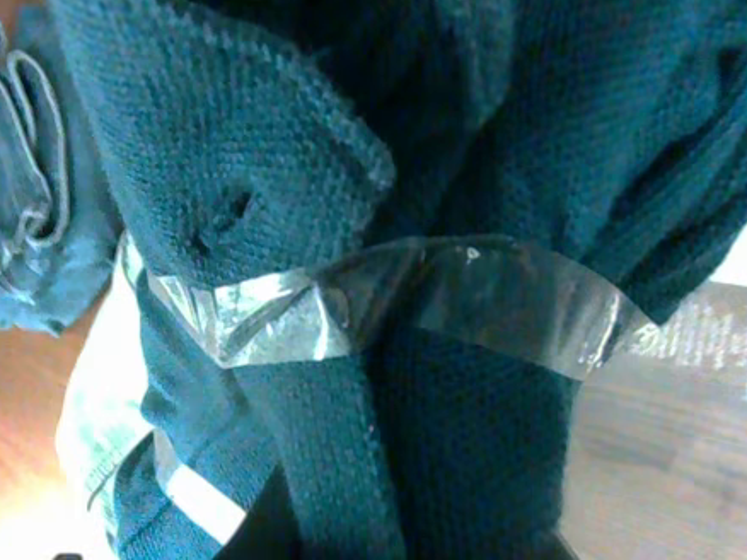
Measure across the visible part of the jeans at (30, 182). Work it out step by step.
Actual size ≈ 25.4 cm
Opposite edges: (4, 32), (57, 333)
Apparent size = √((57 - 4)² + (333 - 32)²) = 306 px
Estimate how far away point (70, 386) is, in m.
0.42
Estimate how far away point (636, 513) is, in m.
0.23
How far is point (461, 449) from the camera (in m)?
0.07
